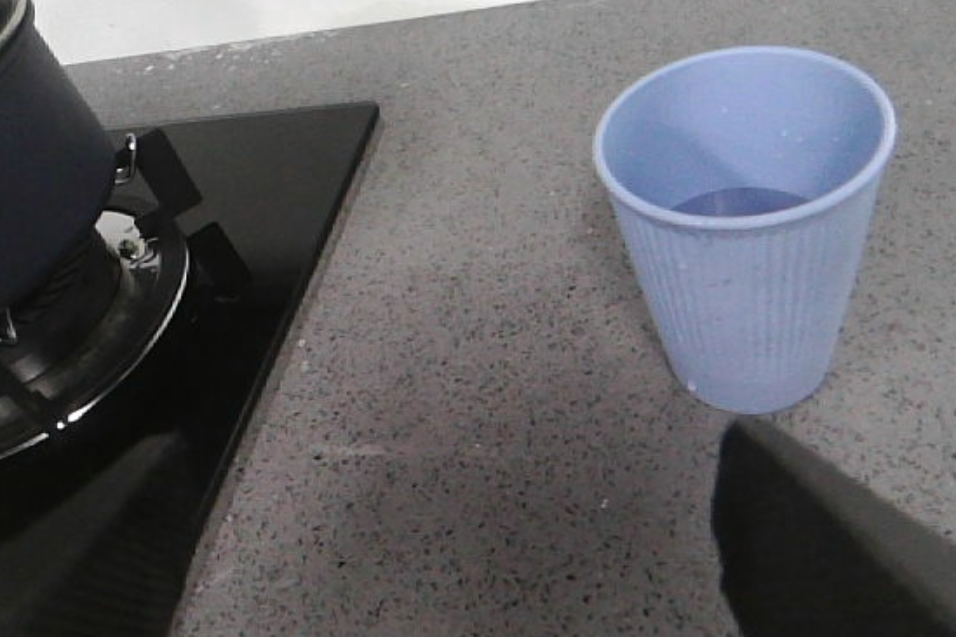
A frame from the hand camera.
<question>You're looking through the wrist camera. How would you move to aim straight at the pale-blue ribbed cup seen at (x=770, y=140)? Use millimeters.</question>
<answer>right by 105 and up by 8</answer>
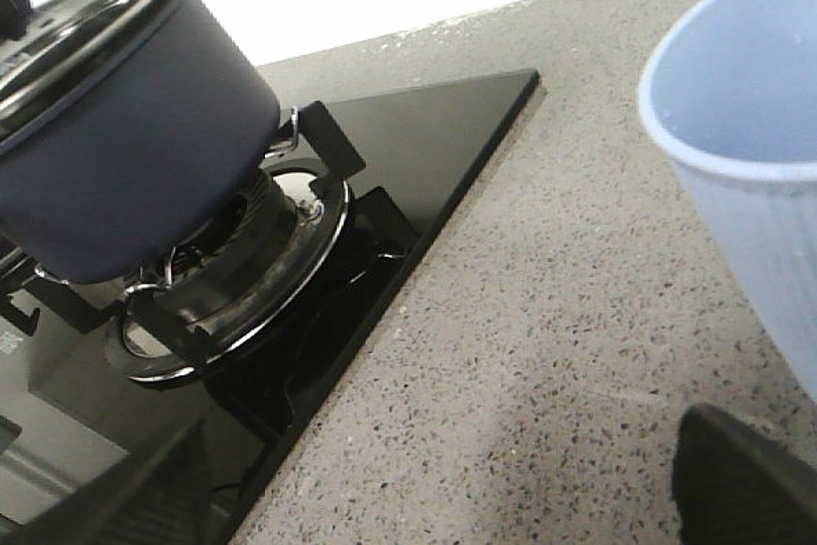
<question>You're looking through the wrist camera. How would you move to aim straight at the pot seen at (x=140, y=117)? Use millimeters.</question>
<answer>left by 129 and up by 32</answer>
